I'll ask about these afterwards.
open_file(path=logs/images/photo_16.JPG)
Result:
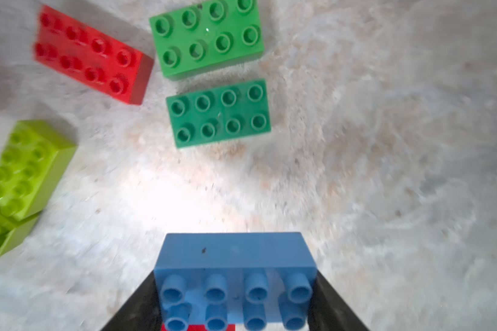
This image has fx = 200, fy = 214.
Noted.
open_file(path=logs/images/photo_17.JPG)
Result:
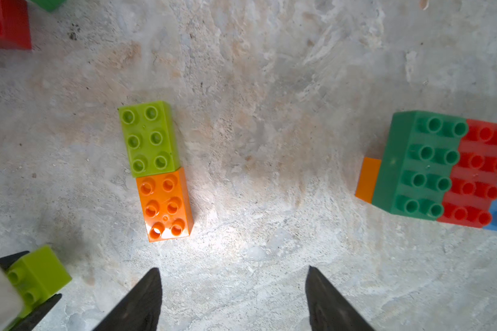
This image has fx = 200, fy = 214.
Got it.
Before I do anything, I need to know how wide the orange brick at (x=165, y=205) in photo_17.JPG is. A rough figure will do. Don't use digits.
Three centimetres
